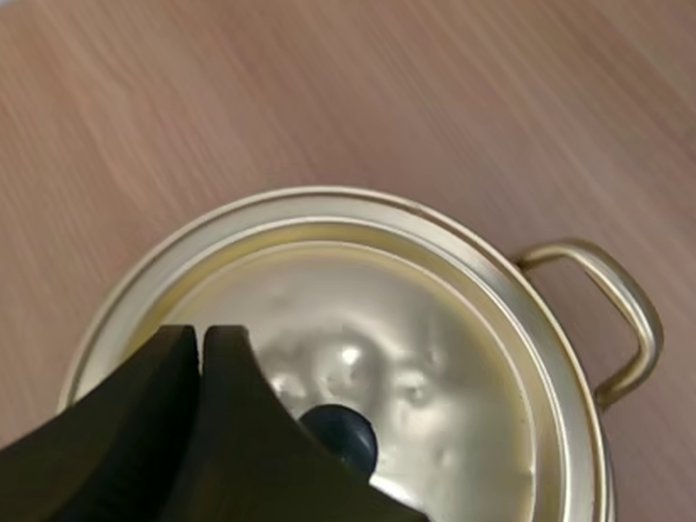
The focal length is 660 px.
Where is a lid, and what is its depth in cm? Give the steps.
Pixel: (380, 310)
Edges: (144, 259), (605, 471)
Span in pixels = √((605 - 144)² + (471 - 259)²) = 507 px
Real span ≈ 16.2 cm
Depth = focal length · real span / span in pixels = 660 · 16.2 / 507 = 21.1 cm
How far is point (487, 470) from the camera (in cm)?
20.5
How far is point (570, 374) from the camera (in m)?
0.211
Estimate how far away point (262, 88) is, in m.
0.341
